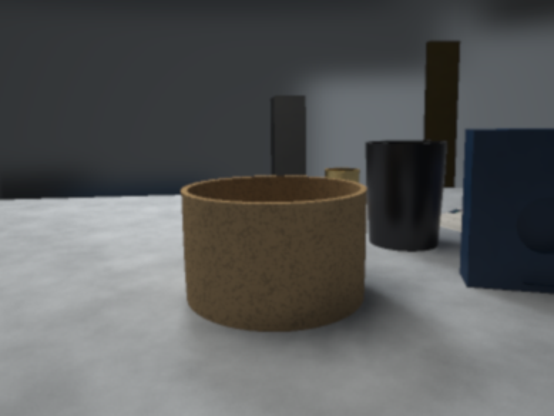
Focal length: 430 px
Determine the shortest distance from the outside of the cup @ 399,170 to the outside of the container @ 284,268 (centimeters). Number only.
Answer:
8.1
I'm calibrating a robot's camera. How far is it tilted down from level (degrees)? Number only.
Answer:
11
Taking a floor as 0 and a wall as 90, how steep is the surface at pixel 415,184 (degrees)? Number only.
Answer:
88
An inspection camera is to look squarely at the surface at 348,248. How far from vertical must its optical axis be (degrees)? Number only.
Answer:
89
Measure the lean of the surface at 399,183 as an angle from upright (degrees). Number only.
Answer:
2
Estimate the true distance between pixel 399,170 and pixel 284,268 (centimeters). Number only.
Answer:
20.1
